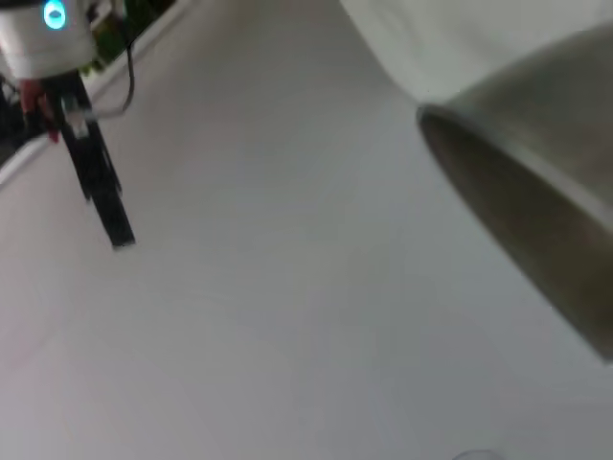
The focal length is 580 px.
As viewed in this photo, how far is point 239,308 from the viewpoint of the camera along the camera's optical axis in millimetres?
599

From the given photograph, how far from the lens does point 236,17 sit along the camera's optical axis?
0.837 meters

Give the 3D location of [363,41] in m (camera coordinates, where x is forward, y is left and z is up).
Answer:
(0.705, -0.076, 0.230)

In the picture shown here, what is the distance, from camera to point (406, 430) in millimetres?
475

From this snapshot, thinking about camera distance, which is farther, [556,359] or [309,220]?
[309,220]

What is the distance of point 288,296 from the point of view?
0.581m

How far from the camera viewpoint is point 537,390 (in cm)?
45.1

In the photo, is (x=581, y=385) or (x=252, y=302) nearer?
(x=581, y=385)

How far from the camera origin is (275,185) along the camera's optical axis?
2.159 feet

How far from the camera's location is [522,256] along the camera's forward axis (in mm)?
291

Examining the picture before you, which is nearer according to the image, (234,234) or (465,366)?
(465,366)

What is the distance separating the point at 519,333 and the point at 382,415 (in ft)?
0.427

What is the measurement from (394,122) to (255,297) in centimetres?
24.1

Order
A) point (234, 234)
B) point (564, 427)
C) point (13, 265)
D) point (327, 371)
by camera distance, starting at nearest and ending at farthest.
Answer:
point (564, 427) < point (327, 371) < point (234, 234) < point (13, 265)

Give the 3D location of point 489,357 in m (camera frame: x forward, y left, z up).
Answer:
(0.478, -0.154, -0.102)

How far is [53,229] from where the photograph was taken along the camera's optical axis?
2.567 ft

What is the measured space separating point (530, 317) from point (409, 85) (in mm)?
292

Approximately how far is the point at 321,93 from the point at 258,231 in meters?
0.190

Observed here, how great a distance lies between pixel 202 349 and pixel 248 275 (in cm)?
8.8

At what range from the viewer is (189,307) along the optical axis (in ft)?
2.055

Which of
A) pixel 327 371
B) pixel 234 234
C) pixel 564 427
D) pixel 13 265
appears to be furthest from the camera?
pixel 13 265

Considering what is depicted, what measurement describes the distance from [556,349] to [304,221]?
27.1cm

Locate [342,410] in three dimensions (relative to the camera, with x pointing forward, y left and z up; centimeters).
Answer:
(50.4, -3.6, -15.3)
